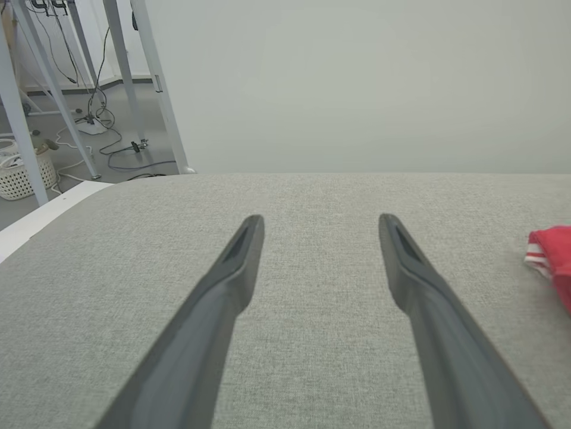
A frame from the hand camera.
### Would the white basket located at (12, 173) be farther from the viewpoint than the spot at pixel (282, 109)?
yes

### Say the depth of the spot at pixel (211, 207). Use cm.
35.9 cm

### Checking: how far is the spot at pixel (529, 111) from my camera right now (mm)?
510 mm

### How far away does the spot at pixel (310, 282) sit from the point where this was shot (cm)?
24.6 cm

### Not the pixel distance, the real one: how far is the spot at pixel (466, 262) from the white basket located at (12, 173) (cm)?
153.5 cm

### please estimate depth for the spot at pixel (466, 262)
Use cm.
24.5 cm

